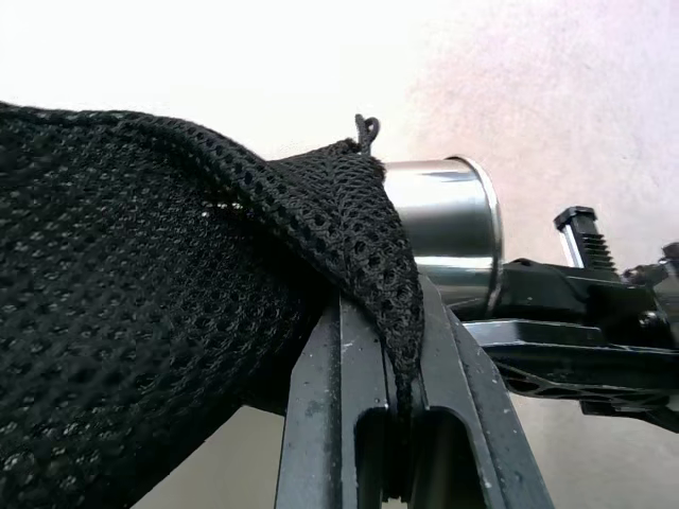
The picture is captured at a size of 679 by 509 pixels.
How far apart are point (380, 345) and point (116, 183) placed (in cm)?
7.2

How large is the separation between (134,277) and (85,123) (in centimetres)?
4.6

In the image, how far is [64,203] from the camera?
0.089 metres

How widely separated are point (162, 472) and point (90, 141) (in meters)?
0.076

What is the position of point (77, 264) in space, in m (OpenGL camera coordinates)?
(-0.052, -0.002, -0.082)

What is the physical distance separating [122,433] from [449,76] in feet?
0.729

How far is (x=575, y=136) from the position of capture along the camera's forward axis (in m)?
0.245

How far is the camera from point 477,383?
0.062 meters

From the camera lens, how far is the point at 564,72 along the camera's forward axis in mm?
248

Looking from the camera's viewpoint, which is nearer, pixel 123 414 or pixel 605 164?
pixel 123 414

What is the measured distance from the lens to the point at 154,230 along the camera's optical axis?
92 millimetres

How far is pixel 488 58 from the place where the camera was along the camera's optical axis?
0.772ft

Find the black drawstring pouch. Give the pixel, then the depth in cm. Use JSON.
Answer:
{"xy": [159, 298], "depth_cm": 8.1}

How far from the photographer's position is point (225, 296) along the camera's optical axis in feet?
0.276

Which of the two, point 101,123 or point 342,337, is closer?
point 342,337

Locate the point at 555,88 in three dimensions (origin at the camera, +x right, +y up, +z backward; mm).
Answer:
(126, 97, -245)

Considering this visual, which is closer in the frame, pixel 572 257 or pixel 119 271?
pixel 119 271

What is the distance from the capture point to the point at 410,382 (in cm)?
6.1
